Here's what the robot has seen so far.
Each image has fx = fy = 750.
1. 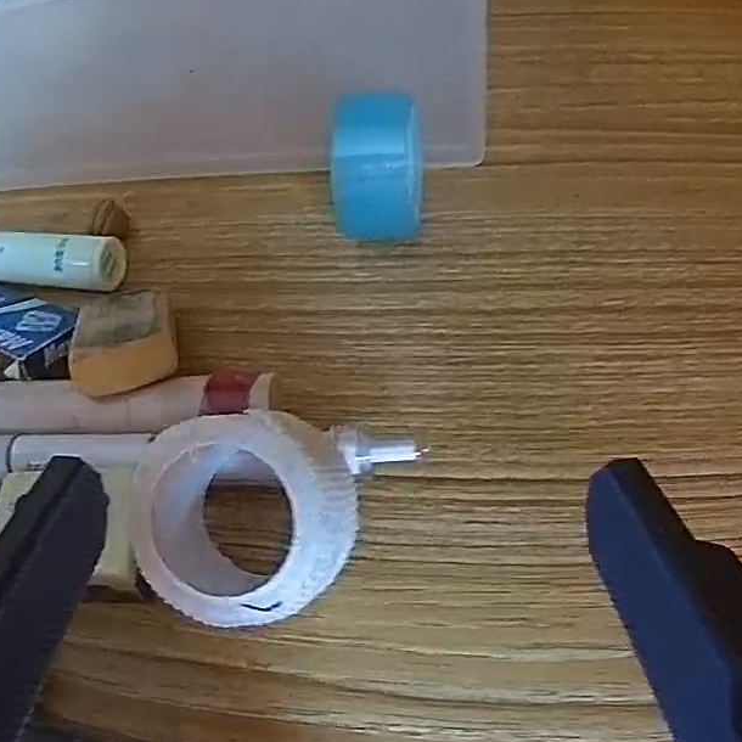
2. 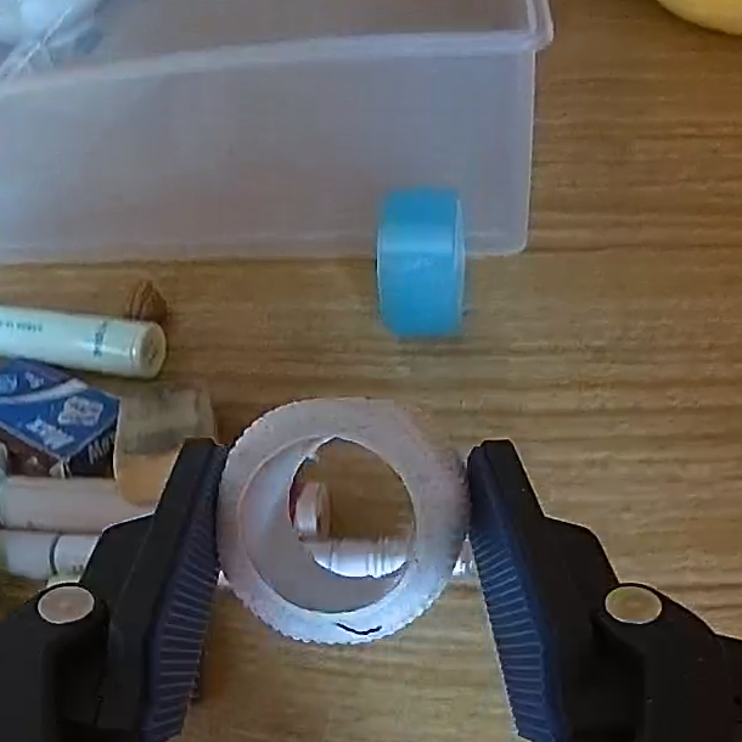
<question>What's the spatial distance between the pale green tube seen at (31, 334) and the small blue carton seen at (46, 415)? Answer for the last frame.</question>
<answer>3 cm</answer>
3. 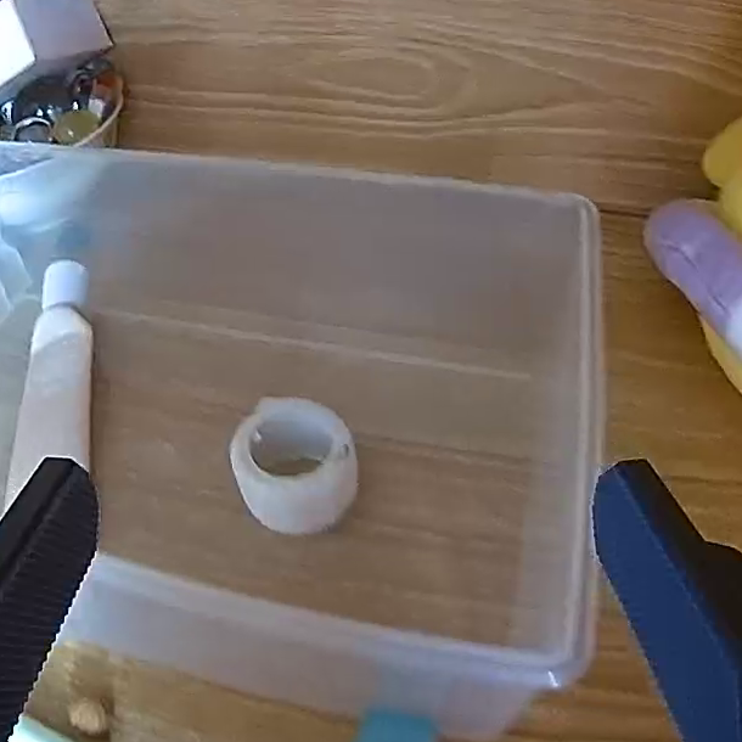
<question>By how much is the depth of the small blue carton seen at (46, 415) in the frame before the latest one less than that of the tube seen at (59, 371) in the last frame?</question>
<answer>8 cm</answer>
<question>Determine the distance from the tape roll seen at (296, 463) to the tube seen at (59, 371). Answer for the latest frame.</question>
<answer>10 cm</answer>
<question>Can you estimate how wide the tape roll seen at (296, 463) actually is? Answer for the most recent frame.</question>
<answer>4 cm</answer>
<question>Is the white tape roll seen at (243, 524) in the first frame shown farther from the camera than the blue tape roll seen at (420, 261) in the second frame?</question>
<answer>no</answer>
